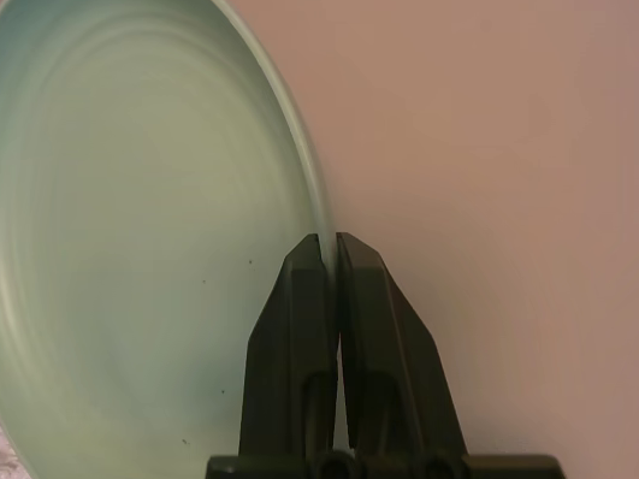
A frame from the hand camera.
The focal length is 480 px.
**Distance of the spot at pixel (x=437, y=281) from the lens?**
About 19.5 centimetres.

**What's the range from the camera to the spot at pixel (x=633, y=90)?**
About 18.6 centimetres.

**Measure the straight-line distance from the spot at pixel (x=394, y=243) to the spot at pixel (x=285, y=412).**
About 14.0 centimetres.

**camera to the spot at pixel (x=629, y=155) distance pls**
About 18.2 centimetres.

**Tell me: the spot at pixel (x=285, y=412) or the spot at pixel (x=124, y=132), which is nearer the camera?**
The spot at pixel (x=285, y=412).

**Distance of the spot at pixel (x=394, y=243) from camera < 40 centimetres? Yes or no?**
Yes.

